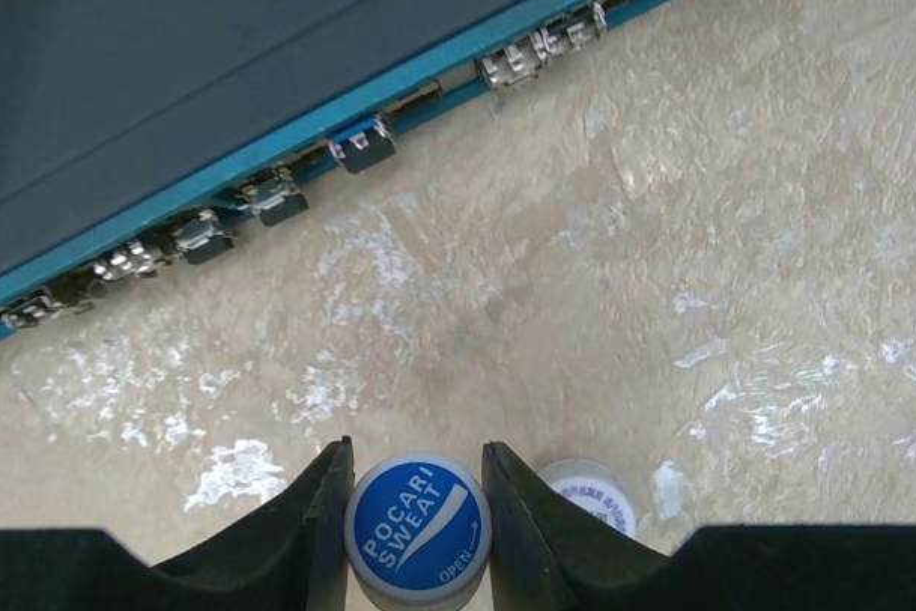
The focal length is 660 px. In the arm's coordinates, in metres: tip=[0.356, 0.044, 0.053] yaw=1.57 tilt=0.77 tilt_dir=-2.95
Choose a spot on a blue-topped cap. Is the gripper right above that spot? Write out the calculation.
Blue-topped cap: pixel (420, 533)
Going straight down, the gripper lands at: (419, 469)
Gap right in the picture ≈ 0.007 m
Gap up in the picture ≈ -0.003 m
Picture right, in the arm's axes = (cos(yaw), sin(yaw)) = (cos(1.57), sin(1.57)) = (0.001, 1.000)
Picture up, in the arm's axes = (-sin(yaw), cos(yaw)) = (-1.000, 0.001)
Move = gap right × picture right + gap up × picture up = 0.007 × (0.001, 1.000) + (-0.003) × (-1.000, 0.001) = (0.003, 0.007) m
Goal = tip + move = (0.356, 0.044) + (0.003, 0.007) = (0.359, 0.051) m
Distance to move = √(0.003² + 0.007²) = 0.008 m
Lined up (within 0.02 m)? 0.008 < 0.02, so yes
